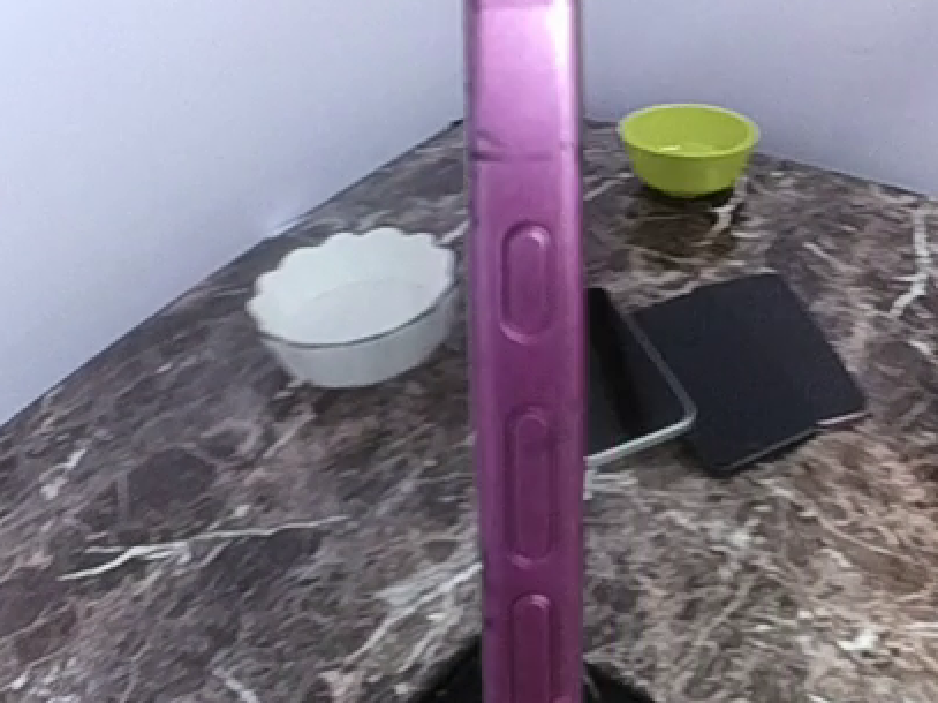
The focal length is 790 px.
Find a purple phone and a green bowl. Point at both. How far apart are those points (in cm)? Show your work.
Purple phone: at (524, 109), depth ≈ 5.2 cm
Green bowl: at (704, 160), depth ≈ 58.9 cm
Difference across the image ≈ 20.1 cm
Depth difference = 58.9 - 5.2 = 53.7 cm
Total distance = √(difference across the image² + depth difference²) = √(20.1² + 53.7²) = 57.3 cm
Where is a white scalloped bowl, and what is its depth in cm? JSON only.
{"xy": [356, 310], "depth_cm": 53.2}
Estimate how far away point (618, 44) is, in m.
0.810
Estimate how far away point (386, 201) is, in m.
0.680
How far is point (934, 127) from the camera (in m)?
0.645
